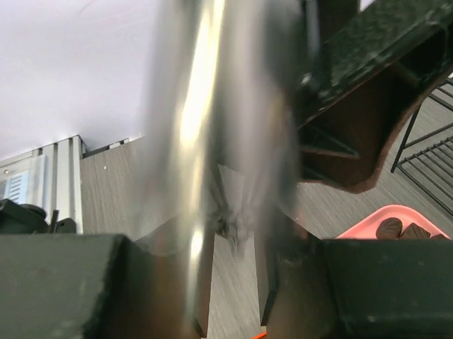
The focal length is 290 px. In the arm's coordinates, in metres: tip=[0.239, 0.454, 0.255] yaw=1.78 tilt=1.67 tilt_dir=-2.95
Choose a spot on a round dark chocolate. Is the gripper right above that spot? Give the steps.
Round dark chocolate: pixel (389, 230)
Where the gripper would land: (263, 332)
Gap right in the image ≈ 0.160 m
Gap up in the image ≈ 0.100 m
Image right, in the arm's axes = (cos(yaw), sin(yaw)) = (cos(1.78), sin(1.78)) = (-0.208, 0.978)
Image up, in the arm's axes = (-sin(yaw), cos(yaw)) = (-0.978, -0.208)
Move = gap right * image right + gap up * image up = 0.160 * (-0.208, 0.978) + 0.100 * (-0.978, -0.208) = (-0.131, 0.136) m
New position = tip + move = (0.239, 0.454) + (-0.131, 0.136) = (0.108, 0.590) m
Distance to move = sqrt((-0.131)^2 + 0.136^2) = 0.189 m
Lined up (within 0.02 m)? 0.189 >= 0.02, so no
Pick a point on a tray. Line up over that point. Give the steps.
Tray: pixel (364, 230)
Where the gripper would land: (263, 332)
Gap right in the image ≈ 0.135 m
Gap up in the image ≈ 0.109 m
Image right, in the arm's axes = (cos(yaw), sin(yaw)) = (cos(1.78), sin(1.78)) = (-0.208, 0.978)
Image up, in the arm's axes = (-sin(yaw), cos(yaw)) = (-0.978, -0.208)
Move = gap right * image right + gap up * image up = 0.135 * (-0.208, 0.978) + 0.109 * (-0.978, -0.208) = (-0.135, 0.109) m
New position = tip + move = (0.239, 0.454) + (-0.135, 0.109) = (0.104, 0.563) m
Distance to move = sqrt((-0.135)^2 + 0.109^2) = 0.174 m
Already lined up (within 0.02 m)? 0.174 >= 0.02, so no
